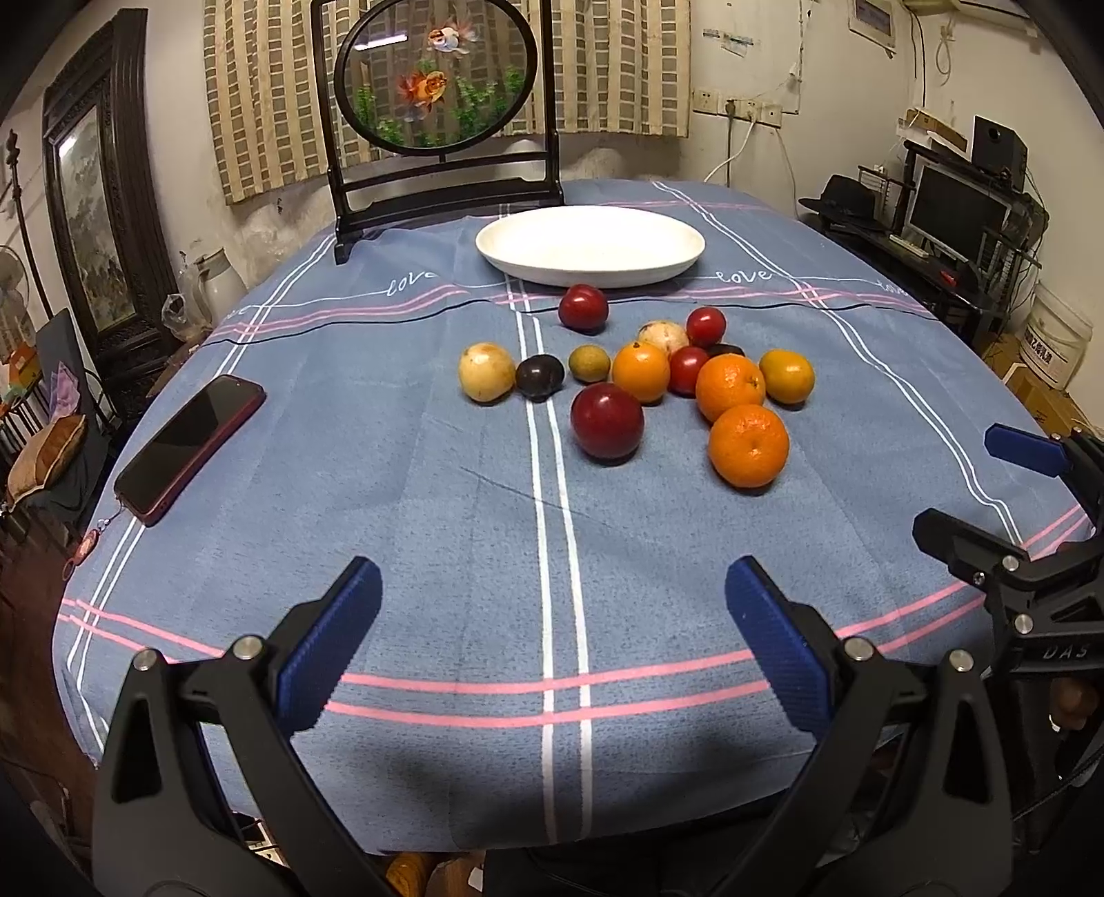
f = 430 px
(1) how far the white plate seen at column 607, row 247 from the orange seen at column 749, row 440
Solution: 35.5 cm
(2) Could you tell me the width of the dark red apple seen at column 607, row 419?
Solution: 3.8 cm
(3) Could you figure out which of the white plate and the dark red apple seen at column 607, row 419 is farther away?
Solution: the white plate
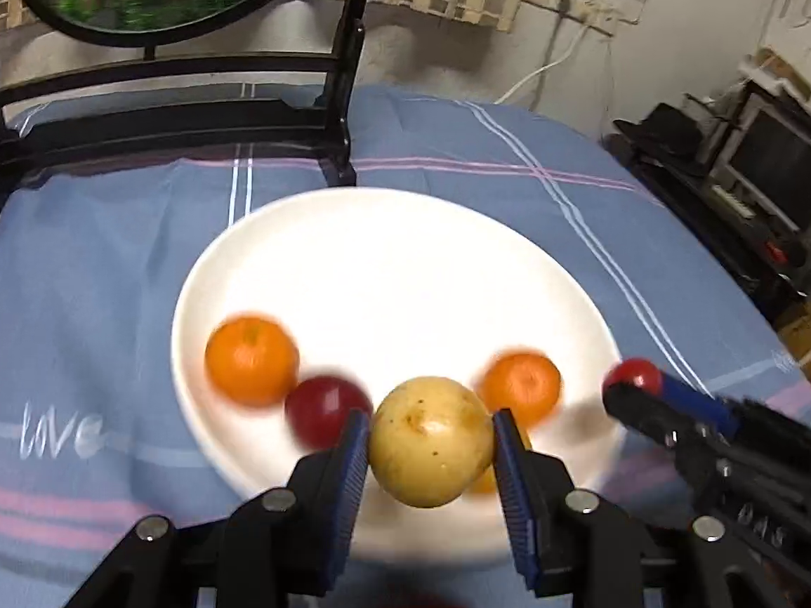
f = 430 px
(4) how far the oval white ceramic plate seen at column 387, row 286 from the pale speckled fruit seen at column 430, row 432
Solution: 18.5 cm
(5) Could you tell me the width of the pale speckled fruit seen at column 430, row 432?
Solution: 3.4 cm
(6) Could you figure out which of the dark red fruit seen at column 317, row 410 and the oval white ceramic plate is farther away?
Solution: the oval white ceramic plate
